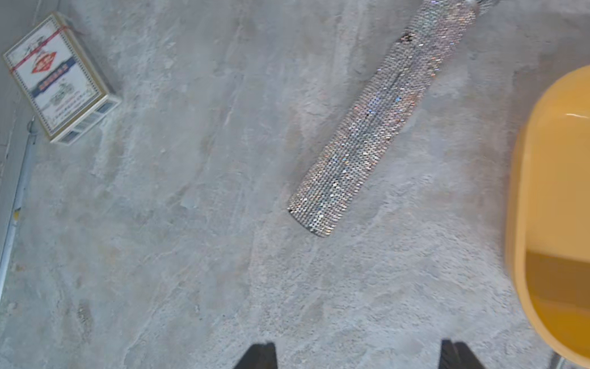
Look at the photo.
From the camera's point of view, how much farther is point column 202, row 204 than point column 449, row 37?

8.5 centimeters farther.

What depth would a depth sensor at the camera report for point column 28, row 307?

36.3 centimeters from the camera.

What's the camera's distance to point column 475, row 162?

Maybe 26.7 centimeters.

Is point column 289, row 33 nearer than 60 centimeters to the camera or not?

Yes.

